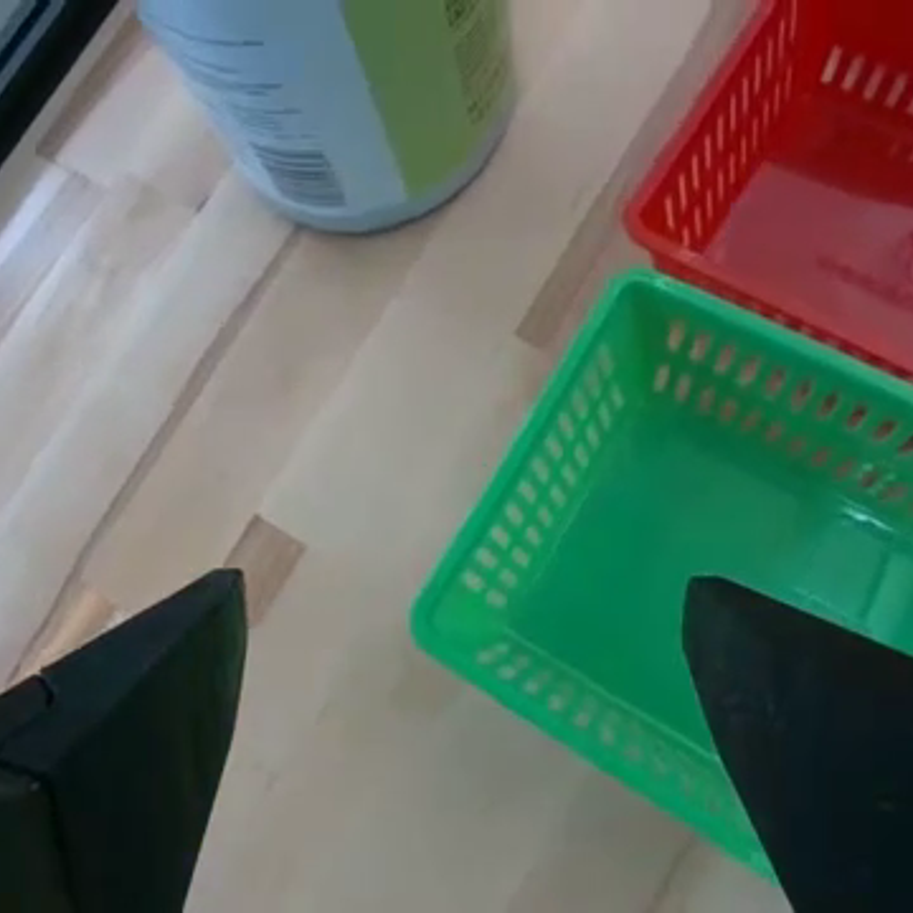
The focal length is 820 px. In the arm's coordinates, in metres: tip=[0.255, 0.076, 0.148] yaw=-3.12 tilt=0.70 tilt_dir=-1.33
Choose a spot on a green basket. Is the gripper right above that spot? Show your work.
Green basket: at (726, 455)
Going straight down, the gripper lands at: (507, 668)
Offset right in the image ≈ 0.067 m
Offset up in the image ≈ 0.066 m
Image right, in the arm's axes = (cos(yaw), sin(yaw)) = (cos(-3.12), sin(-3.12)) = (-1.000, -0.022)
Image up, in the arm's axes = (-sin(yaw), cos(yaw)) = (0.022, -1.000)
Move = offset right × image right + offset up × image up = 0.067 × (-1.000, -0.022) + 0.066 × (0.022, -1.000) = (-0.066, -0.067) m
New position = tip + move = (0.255, 0.076) + (-0.066, -0.067) = (0.189, 0.009) m
Distance to move = √((-0.066)² + (-0.067)²) = 0.094 m
Lined up (within 0.02 m)? 0.094 ≥ 0.02, so no
